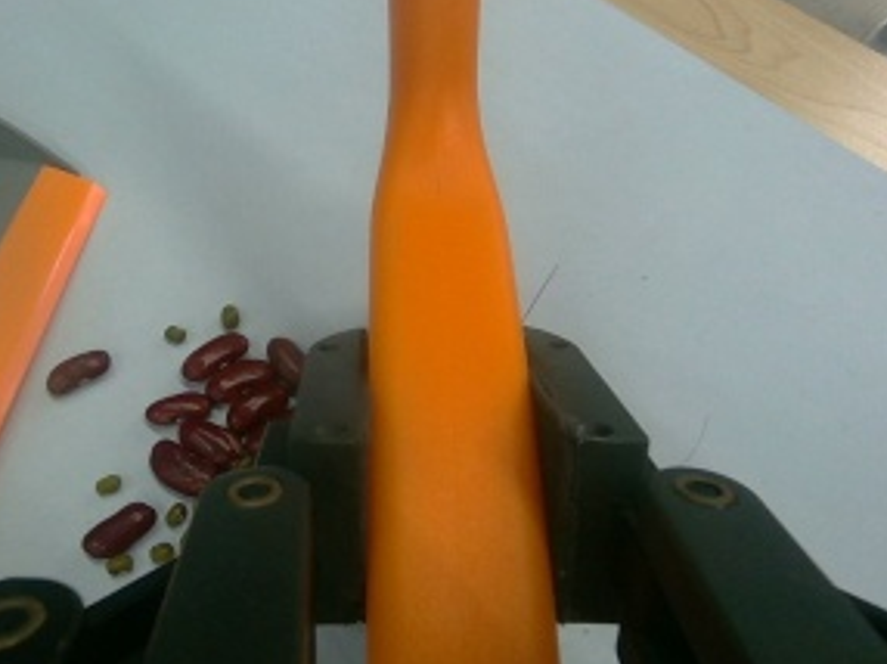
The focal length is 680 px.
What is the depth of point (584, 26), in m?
0.238
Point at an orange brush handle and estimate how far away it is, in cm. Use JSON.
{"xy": [463, 619], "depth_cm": 7.4}
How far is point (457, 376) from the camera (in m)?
0.091
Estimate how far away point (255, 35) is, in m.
0.219
